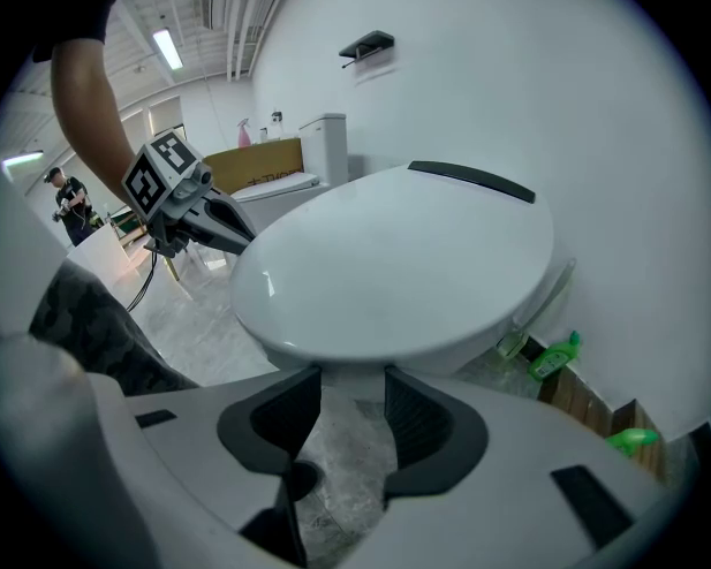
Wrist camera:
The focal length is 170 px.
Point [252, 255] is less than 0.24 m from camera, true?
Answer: yes
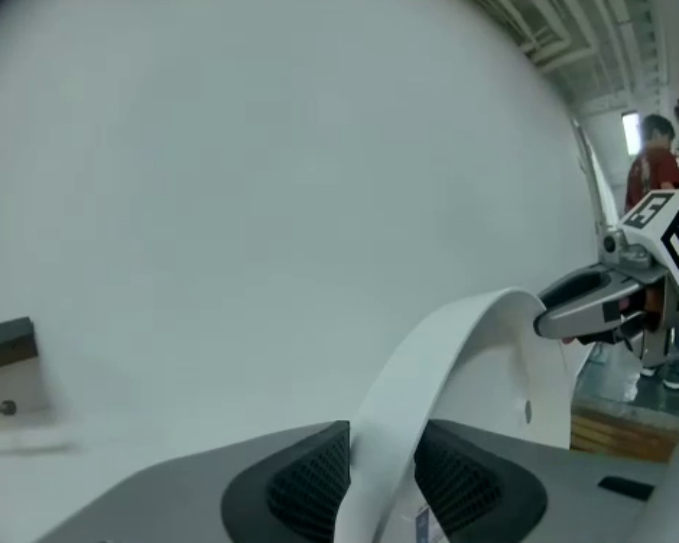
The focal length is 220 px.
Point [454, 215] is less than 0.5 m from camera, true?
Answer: yes
